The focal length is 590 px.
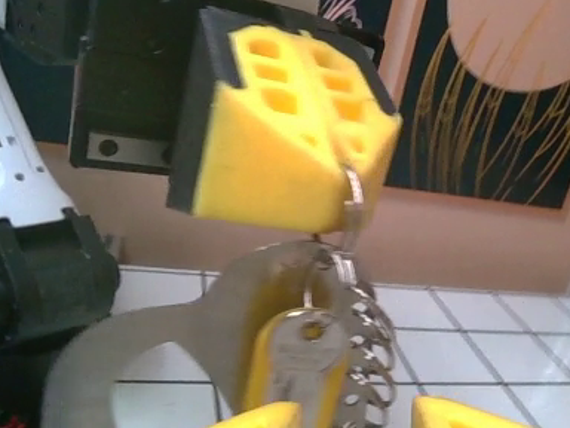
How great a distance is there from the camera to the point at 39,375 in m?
0.421

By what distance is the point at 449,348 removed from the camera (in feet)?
2.115

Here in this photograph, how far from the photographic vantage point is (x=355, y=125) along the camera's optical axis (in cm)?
14.2

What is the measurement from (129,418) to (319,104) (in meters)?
0.397

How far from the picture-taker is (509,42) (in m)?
0.755

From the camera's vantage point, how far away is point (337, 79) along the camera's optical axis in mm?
159

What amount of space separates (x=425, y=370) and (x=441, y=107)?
35.8 centimetres

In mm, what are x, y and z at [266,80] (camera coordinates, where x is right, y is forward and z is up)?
(-4, 143, 32)

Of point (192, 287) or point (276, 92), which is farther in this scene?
point (192, 287)

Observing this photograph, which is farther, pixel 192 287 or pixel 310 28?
pixel 192 287

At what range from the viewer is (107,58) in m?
0.175

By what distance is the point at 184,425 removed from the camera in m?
0.472

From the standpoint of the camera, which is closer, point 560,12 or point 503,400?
point 503,400

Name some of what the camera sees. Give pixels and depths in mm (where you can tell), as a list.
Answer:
- dangling keys [300,364]: 130 mm
- grey keyring [152,327]

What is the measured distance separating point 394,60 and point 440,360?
374 millimetres

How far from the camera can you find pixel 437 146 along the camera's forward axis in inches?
31.19

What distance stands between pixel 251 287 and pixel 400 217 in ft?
2.317

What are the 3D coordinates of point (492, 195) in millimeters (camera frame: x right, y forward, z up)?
(304, 836, 27)
